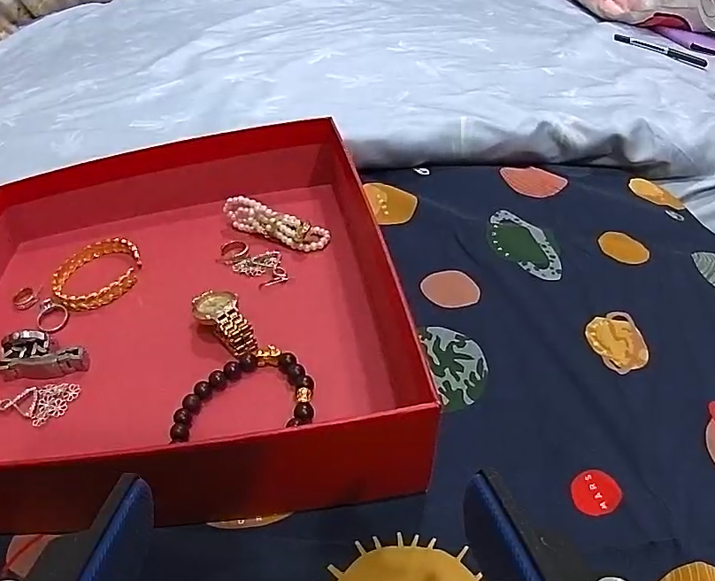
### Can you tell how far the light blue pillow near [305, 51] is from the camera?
53.6 cm

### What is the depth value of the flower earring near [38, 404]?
22.6 cm

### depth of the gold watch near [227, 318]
24.6 cm

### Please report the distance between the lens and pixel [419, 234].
31.6 cm

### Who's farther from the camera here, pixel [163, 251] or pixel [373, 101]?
pixel [373, 101]

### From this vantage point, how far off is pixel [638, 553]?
16.1 cm

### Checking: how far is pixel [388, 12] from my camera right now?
70.2 cm

